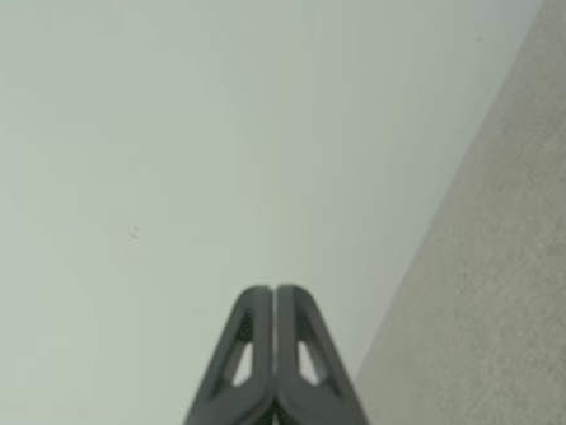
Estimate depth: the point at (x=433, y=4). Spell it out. Fifty-nine centimetres.
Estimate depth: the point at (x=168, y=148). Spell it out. Sixty-six centimetres.
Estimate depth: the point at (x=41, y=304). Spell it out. Seventy-seven centimetres.
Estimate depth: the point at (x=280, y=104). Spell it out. Sixty-four centimetres.
